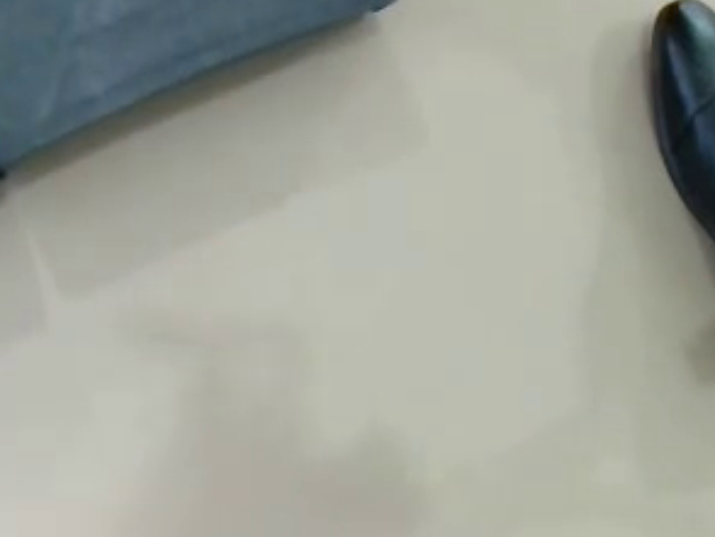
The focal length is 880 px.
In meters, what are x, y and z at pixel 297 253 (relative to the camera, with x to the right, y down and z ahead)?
(-0.032, -0.008, 0.472)

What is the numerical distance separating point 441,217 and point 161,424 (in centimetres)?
18.7

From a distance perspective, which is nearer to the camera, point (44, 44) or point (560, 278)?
point (44, 44)

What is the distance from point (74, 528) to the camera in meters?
0.441

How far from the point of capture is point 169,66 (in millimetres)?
413

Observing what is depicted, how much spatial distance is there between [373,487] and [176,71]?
23.6cm

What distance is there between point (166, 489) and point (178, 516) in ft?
0.051

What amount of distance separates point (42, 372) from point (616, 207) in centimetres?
33.3

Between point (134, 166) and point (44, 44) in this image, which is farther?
point (134, 166)

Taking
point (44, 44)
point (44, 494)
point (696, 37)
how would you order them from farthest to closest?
1. point (696, 37)
2. point (44, 494)
3. point (44, 44)

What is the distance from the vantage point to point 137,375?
45.5cm

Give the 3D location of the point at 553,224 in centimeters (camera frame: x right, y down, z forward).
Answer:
(11.0, -2.6, 49.0)

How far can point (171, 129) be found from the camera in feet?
1.549

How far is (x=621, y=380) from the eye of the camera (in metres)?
0.483

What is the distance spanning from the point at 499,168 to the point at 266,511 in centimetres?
22.8

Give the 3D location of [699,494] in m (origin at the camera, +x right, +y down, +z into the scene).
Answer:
(0.201, 0.133, 0.481)

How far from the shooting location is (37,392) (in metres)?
0.447

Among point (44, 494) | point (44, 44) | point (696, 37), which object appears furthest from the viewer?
point (696, 37)

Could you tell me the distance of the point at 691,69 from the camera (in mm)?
472

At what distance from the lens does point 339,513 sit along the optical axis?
45.7 centimetres

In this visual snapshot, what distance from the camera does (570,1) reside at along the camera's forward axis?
50.8 cm

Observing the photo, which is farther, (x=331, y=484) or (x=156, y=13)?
(x=331, y=484)

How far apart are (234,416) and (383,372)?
8.2 cm
